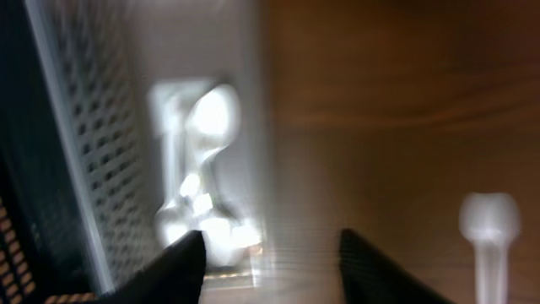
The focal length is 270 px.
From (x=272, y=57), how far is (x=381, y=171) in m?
0.160

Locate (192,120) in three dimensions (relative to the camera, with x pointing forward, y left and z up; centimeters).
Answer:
(26.1, 7.1, 2.9)

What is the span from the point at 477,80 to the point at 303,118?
0.558 ft

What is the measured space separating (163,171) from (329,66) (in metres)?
0.190

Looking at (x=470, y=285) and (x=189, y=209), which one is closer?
(x=189, y=209)

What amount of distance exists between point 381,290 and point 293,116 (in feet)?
0.697

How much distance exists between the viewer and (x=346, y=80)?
256 millimetres

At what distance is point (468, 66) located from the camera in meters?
0.256

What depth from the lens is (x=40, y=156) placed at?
0.851ft

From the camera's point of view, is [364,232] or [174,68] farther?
[364,232]

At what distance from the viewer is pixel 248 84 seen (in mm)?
254

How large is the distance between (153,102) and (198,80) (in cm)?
4.8

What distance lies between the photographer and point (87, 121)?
0.191 meters

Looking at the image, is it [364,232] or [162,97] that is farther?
[364,232]

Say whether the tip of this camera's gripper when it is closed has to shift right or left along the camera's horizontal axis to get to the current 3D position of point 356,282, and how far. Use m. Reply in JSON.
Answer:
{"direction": "right", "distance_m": 0.027}

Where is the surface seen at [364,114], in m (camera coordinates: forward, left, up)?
(0.266, -0.094, 0.035)

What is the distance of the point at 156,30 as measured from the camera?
0.237 metres

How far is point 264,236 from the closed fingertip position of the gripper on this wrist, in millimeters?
214

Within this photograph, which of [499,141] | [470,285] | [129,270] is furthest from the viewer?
[470,285]

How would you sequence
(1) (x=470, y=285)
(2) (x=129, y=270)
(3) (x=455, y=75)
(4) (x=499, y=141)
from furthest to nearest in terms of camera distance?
(1) (x=470, y=285) > (4) (x=499, y=141) > (3) (x=455, y=75) > (2) (x=129, y=270)

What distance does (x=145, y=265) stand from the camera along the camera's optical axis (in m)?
0.259

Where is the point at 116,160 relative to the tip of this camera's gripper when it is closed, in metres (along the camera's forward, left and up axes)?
(0.128, 0.124, 0.027)

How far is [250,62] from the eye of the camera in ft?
0.817

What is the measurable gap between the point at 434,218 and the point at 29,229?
0.423 metres

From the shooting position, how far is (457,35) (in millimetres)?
248

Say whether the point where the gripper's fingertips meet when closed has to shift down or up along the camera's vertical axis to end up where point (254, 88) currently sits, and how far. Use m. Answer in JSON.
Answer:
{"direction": "up", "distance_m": 0.093}

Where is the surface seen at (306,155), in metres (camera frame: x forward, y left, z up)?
(0.276, -0.039, -0.005)
